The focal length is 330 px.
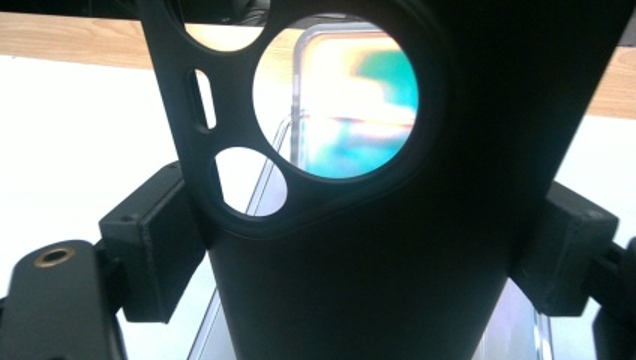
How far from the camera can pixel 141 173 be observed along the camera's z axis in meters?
0.237

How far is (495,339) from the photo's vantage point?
144mm

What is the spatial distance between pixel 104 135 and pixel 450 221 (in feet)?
0.924

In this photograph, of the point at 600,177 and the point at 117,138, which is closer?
the point at 600,177

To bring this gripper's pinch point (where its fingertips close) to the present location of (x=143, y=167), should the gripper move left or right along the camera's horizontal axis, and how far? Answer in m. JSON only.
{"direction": "left", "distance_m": 0.137}

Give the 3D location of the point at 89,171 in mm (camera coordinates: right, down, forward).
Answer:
(-172, -6, 244)

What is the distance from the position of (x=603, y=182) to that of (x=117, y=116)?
1.142 ft

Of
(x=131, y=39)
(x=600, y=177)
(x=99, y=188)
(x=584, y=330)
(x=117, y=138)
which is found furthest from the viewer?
(x=131, y=39)

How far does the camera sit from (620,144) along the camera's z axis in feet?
0.650

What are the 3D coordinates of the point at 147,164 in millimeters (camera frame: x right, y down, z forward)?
(-126, -11, 241)

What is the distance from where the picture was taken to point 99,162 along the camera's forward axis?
0.813ft

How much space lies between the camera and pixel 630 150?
0.195 metres

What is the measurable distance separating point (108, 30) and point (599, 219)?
1.593 ft

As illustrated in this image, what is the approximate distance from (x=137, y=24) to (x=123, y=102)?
16.7cm

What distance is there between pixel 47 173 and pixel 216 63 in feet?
0.862

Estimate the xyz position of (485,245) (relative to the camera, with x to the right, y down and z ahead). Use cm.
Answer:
(3.9, 1.5, 7.6)

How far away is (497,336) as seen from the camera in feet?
0.475

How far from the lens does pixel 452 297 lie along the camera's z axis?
3.26 inches

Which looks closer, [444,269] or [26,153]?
[444,269]

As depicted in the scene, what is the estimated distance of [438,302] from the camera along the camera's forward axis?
0.274 feet

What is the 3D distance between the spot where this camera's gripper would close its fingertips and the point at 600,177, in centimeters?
17.3

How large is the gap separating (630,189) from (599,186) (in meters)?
0.014

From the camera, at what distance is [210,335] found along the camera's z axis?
0.169 metres

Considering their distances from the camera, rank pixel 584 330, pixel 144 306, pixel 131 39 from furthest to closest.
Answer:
pixel 131 39 → pixel 584 330 → pixel 144 306

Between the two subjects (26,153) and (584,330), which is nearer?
(584,330)

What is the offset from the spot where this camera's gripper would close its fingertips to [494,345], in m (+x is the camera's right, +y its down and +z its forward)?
(0.069, 0.067, 0.031)

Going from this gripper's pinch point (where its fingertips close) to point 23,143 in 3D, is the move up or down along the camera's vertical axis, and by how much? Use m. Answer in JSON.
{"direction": "up", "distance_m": 0.037}
